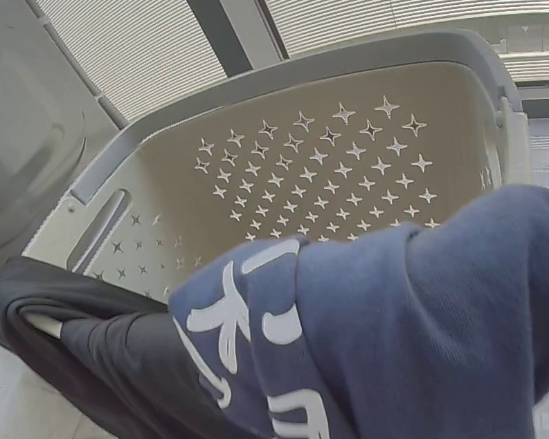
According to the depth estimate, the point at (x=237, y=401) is 11.6cm from the camera.
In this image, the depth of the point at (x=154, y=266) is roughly 42.1cm.
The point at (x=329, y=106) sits 32.7cm from the camera.
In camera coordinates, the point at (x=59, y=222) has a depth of 34.2cm.
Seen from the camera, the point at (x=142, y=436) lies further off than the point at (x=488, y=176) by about 5.2cm.
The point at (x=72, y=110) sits 54.7cm from the camera.
